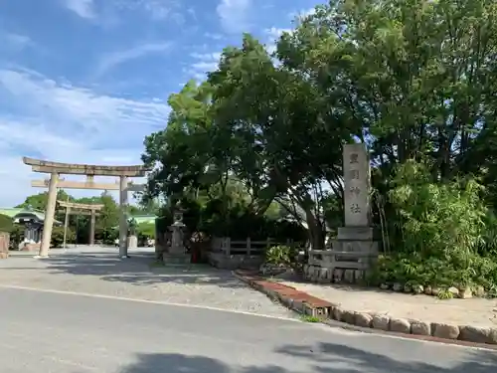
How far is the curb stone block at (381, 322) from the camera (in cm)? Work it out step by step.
Opposite edges: (371, 322), (389, 322)
Real size ≈ 26.4 cm
Apparent size = 389 - 371 = 18 px
Focal length ≈ 490 px
Depth = focal length × real size / apparent size = 490 × 26.4 / 18 = 718.7 cm
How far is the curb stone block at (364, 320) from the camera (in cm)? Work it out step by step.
Opposite edges: (355, 319), (371, 319)
Real size ≈ 25.4 cm
Apparent size = 371 - 355 = 16 px
Depth = focal length × real size / apparent size = 490 × 25.4 / 16 = 777.9 cm
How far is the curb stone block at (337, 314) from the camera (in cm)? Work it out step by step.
Opposite edges: (336, 306), (336, 320)
Real size ≈ 22.6 cm
Apparent size = 320 - 306 = 14 px
Depth = focal length × real size / apparent size = 490 × 22.6 / 14 = 791.0 cm
